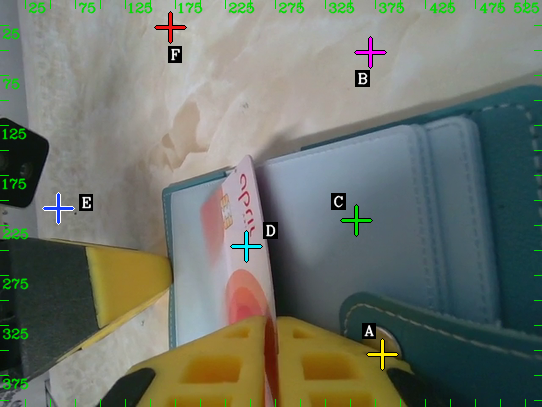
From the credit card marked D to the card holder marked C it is 40 mm.
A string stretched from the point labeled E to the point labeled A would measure 442 mm.
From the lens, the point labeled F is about 164 mm away.
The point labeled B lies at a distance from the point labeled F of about 120 mm.
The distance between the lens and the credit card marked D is 107 mm.
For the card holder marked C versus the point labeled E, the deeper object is the point labeled E.
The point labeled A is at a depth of 69 mm.
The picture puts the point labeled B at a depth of 85 mm.
